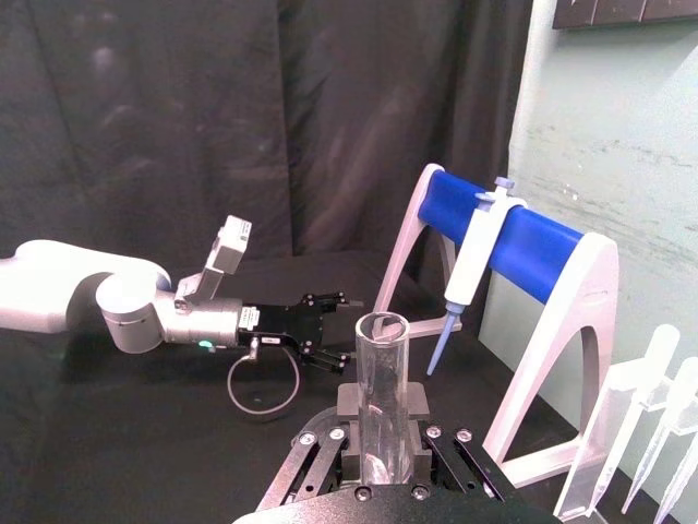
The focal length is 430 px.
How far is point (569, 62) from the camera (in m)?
0.791
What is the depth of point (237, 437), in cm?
49.2
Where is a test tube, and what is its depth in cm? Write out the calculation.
Location: (382, 332)
Edge pixels: (359, 398), (406, 397)
Span in the image = √((406 - 359)² + (398 - 397)²) = 47 px
True span ≈ 1.5 cm
Distance = focal length × true span / span in the image = 430 × 1.5 / 47 = 13.7 cm
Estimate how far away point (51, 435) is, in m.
0.481
